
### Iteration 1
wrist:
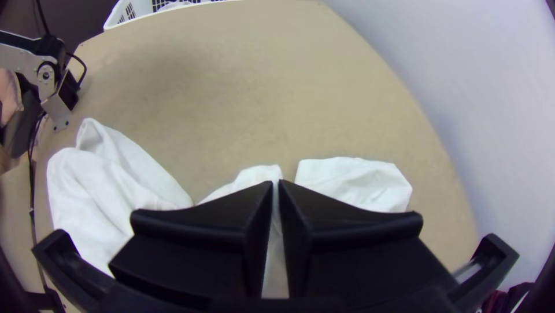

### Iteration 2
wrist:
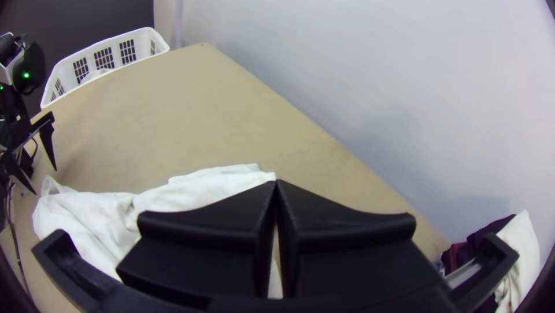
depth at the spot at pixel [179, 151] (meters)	0.314
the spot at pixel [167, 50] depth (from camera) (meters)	0.579
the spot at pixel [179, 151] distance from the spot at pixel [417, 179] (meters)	0.480
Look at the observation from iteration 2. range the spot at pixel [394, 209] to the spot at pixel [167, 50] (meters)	0.797
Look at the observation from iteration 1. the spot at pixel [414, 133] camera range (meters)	0.298
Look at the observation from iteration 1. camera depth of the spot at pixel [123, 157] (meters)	0.182
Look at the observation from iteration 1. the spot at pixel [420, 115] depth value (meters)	0.327
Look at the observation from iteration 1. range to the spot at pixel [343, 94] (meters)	0.311
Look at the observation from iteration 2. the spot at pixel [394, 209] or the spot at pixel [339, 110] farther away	spot at pixel [339, 110]
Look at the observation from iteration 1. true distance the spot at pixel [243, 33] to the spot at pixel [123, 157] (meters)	0.309
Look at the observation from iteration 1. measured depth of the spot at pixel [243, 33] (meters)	0.358
